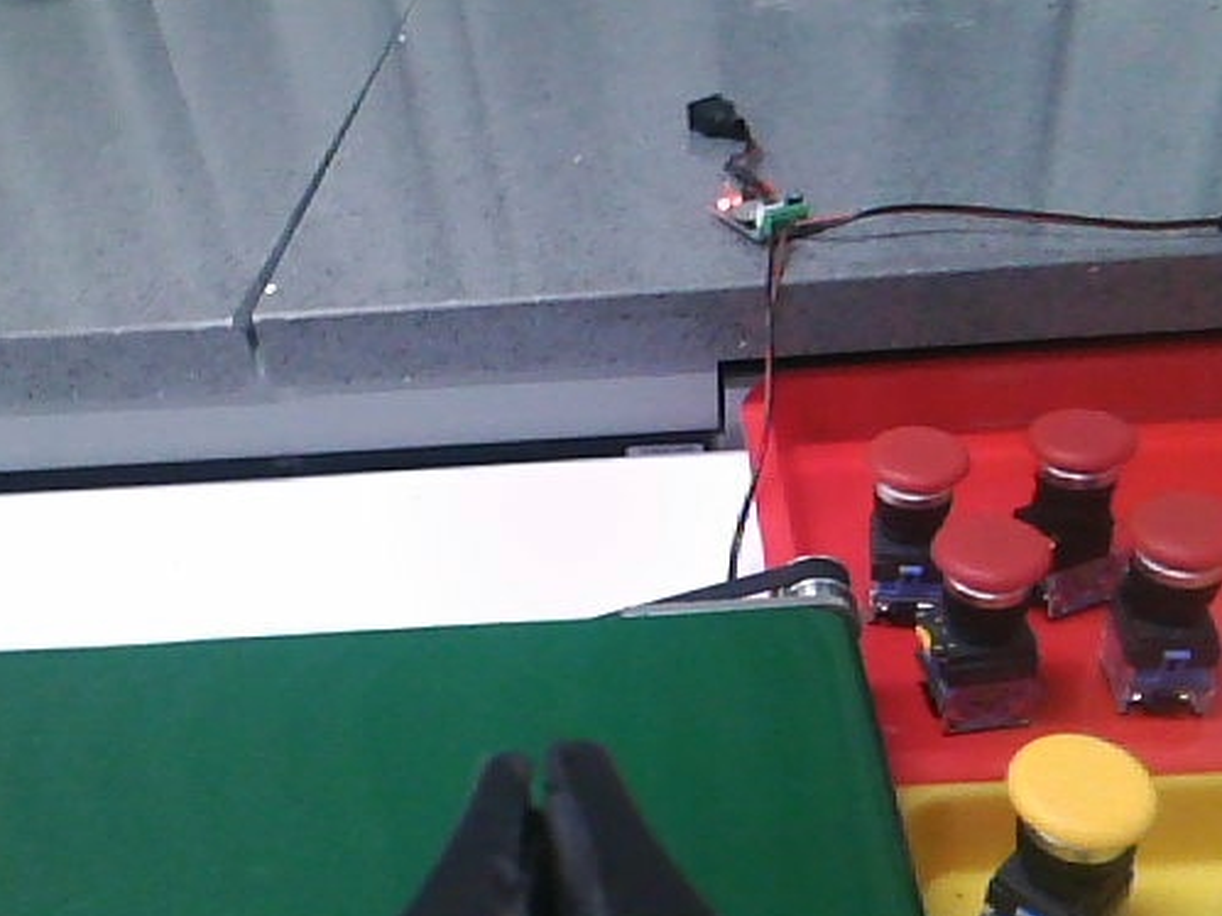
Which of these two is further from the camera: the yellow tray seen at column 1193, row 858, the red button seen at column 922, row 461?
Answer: red button
